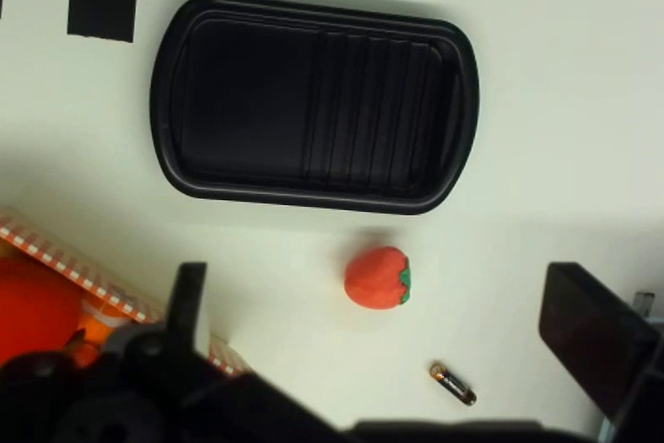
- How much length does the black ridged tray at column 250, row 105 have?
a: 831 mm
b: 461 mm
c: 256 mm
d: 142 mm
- c
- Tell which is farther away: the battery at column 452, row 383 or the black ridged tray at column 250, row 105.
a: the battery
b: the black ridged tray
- a
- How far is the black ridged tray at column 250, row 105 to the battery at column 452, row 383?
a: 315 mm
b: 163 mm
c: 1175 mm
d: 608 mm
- a
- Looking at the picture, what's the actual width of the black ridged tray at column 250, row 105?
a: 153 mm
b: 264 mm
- a
